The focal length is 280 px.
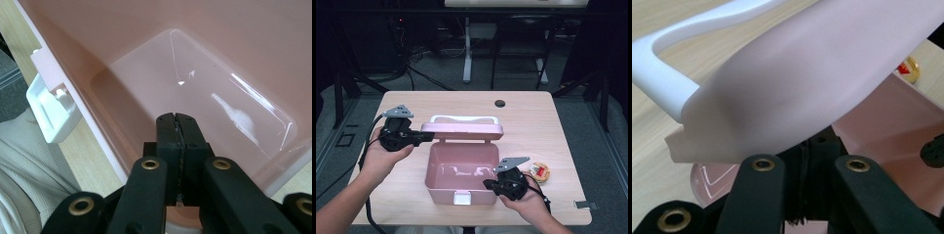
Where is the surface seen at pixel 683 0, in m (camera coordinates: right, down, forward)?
(-0.181, -0.201, 0.465)

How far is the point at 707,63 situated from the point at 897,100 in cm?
26.2

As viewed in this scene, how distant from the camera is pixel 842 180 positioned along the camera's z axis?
2.76 inches

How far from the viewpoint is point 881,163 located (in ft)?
1.21

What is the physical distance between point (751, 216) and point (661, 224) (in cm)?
1.9

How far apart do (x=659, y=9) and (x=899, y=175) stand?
0.43 m

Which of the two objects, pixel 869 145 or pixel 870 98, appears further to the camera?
pixel 869 145

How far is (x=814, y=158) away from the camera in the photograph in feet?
0.28

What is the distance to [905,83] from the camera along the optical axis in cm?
28.3

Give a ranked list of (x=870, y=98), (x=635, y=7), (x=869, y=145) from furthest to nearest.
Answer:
(x=635, y=7) > (x=869, y=145) > (x=870, y=98)

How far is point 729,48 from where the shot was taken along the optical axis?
0.43m

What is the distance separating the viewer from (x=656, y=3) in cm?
44.9

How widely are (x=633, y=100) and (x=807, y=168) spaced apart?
13.19 inches

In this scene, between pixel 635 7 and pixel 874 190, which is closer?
pixel 874 190

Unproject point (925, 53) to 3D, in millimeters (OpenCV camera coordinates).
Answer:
(244, -114, 514)

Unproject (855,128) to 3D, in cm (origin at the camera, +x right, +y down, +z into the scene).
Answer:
(8.6, 1.5, 37.0)

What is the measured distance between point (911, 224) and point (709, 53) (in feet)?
1.32

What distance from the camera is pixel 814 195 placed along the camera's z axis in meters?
0.09

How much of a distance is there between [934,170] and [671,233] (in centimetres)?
29.4

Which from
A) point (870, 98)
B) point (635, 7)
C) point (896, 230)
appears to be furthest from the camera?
point (635, 7)

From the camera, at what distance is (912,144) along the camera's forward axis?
0.32 meters

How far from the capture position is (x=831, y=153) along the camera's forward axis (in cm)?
8.6

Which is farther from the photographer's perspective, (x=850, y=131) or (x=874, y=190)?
(x=850, y=131)
